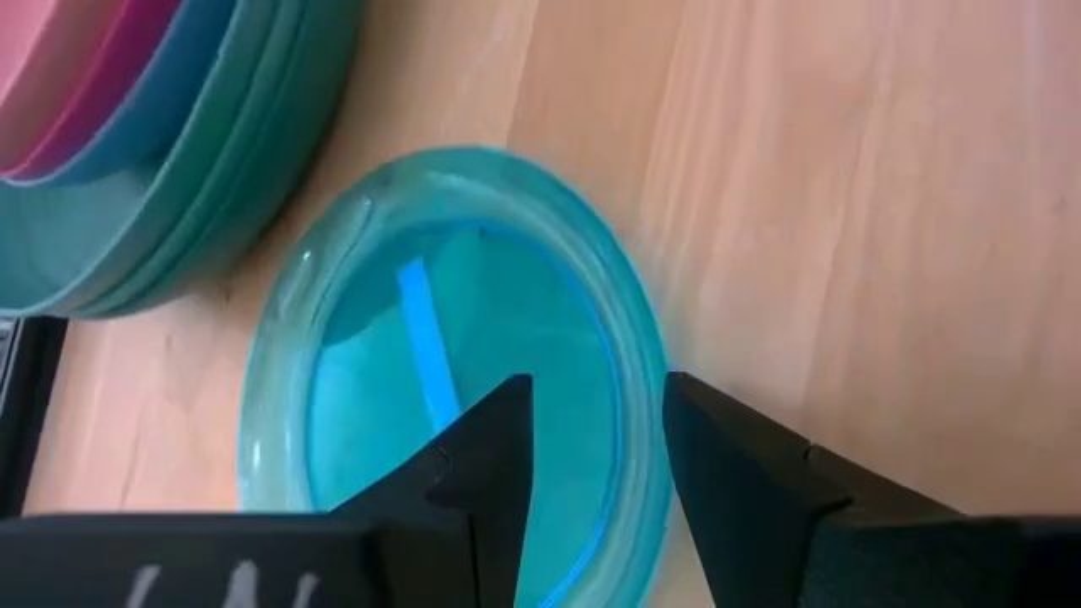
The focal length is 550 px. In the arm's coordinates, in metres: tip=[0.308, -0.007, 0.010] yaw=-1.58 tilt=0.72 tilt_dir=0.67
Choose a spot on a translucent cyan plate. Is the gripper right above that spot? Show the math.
Translucent cyan plate: pixel (456, 286)
Going straight down, the gripper lands at: (643, 406)
Gap right in the picture: about -0.059 m
Gap up in the picture: about 0.037 m
Picture right, in the arm's axes = (cos(yaw), sin(yaw)) = (cos(-1.58), sin(-1.58)) = (-0.009, -1.000)
Picture up, in the arm's axes = (-sin(yaw), cos(yaw)) = (1.000, -0.009)
Move = gap right * picture right + gap up * picture up = -0.059 * (-0.009, -1.000) + 0.037 * (1.000, -0.009) = (0.038, 0.059) m
New position = tip + move = (0.308, -0.007) + (0.038, 0.059) = (0.346, 0.052) m
Distance to move = sqrt(0.038^2 + 0.059^2) = 0.070 m
Lined up (within 0.02 m)? 0.070 >= 0.02, so no
